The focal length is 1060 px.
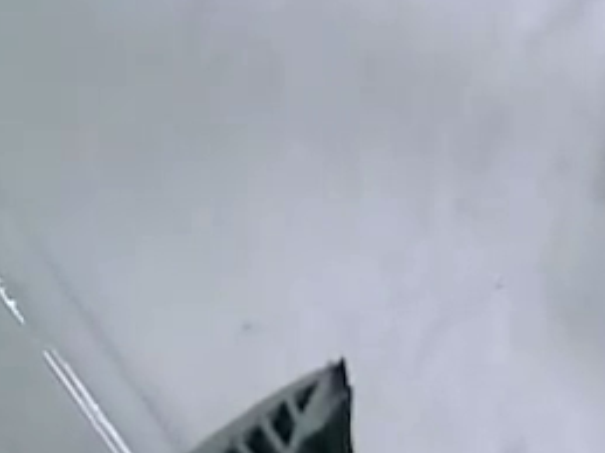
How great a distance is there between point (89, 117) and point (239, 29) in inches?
1.38

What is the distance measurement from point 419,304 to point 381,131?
1.40 inches

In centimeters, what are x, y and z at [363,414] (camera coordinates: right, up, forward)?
(1.2, -3.8, 21.2)

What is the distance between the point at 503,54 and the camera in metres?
0.21

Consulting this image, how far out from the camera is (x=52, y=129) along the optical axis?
0.722 ft

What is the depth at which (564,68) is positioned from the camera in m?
0.21

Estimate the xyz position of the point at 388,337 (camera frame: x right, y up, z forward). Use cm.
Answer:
(1.7, -2.2, 21.1)

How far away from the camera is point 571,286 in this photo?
8.14 inches

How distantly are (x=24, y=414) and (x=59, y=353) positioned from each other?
0.01m

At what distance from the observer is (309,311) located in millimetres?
214

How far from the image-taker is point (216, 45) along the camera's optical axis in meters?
0.22

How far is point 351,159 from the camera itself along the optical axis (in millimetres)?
212

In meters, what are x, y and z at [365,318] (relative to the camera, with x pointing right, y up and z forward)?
(0.013, -0.019, 0.212)

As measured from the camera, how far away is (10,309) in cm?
22.1

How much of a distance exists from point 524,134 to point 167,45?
0.07 meters

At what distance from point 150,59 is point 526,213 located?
0.268ft

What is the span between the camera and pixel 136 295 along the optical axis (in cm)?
21.8

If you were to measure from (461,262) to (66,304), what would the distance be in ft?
0.26
